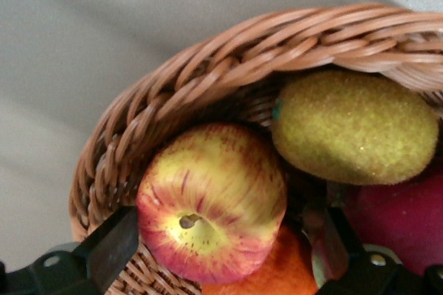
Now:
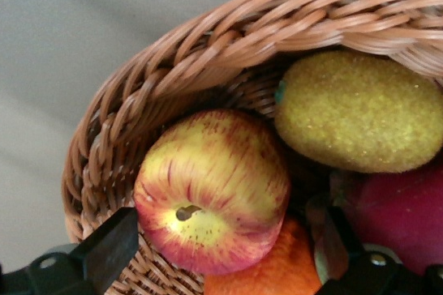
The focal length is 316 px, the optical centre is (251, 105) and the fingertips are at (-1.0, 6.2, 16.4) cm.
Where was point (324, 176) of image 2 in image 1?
[322, 184]
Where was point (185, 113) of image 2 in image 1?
[185, 128]
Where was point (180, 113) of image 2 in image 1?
[181, 128]
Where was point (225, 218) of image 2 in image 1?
[228, 234]
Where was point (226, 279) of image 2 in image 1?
[217, 286]
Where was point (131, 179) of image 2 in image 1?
[134, 192]
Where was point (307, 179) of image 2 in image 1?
[304, 189]
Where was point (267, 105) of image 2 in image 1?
[264, 119]
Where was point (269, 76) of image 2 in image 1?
[266, 91]
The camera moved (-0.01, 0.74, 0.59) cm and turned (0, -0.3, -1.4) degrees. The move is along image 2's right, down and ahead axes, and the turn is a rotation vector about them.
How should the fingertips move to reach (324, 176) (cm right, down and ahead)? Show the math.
Same point in image 1: (322, 184)
Lens distortion: small
Corrected for the turn = (322, 184) rotated by (0, 0.3, 1.4) degrees = (322, 186)
Shift in y = 186 − 176 = 10 px
Pixels from centre = 186 − 105 = 81 px
Depth = (focal length × move down − pixels from centre × move ahead) ÷ shift = (316 × 0.74 − 81 × 0.59) ÷ 10 = (233.84 − 47.79) ÷ 10 = 186.05 ÷ 10 = 18.6 cm
Right of the camera = (x − centre x) × depth ÷ focal length = (324 − 251) × 18.6 ÷ 316 = 4.3 cm
Down from the camera = (y − centre y) × depth ÷ focal length = (176 − 105) × 18.6 ÷ 316 = 4.2 cm
Offset = (right, down, depth) − fingertips = (4.3, 4.2, 18.6) − (-1.0, 6.2, 16.4) = (5.3, -2.0, 2.2) cm
Between the fingers? no
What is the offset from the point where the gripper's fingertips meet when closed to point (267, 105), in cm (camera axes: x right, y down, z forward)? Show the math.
Same point in image 1: (264, 119)
Lens distortion: small
Corrected for the turn = (264, 119) rotated by (0, 0.3, 1.4) degrees = (265, 119)
Shift in y = 119 − 105 = 14 px
Pixels from centre = 119 − 105 = 14 px
Depth = (focal length × move down − pixels from centre × move ahead) ÷ shift = (316 × 0.74 − 14 × 0.59) ÷ 14 = (233.84 − 8.26) ÷ 14 = 225.58 ÷ 14 = 16.1 cm
Right of the camera = (x − centre x) × depth ÷ focal length = (267 − 251) × 16.1 ÷ 316 = 0.8 cm
Down from the camera = (y − centre y) × depth ÷ focal length = (105 − 105) × 16.1 ÷ 316 = 0.0 cm
Offset = (right, down, depth) − fingertips = (0.8, 0.0, 16.1) − (-1.0, 6.2, 16.4) = (1.8, -6.2, -0.3) cm
Between the fingers? no
